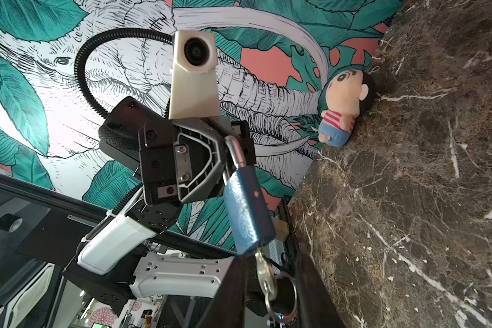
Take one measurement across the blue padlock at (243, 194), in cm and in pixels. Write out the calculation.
Actual size ≈ 5.8 cm
Endpoints: (228, 135), (257, 246)
Apparent size = √((257 - 228)² + (246 - 135)²) = 115 px
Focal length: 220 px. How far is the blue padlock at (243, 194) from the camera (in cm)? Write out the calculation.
Depth = focal length · actual size / apparent size = 220 · 5.8 / 115 = 11.1 cm
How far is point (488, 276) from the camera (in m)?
0.222
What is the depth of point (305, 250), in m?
0.524
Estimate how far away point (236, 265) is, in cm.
8.1
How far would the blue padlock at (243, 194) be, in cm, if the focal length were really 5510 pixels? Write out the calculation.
Depth = focal length · actual size / apparent size = 5510 · 5.8 / 115 = 277.9 cm
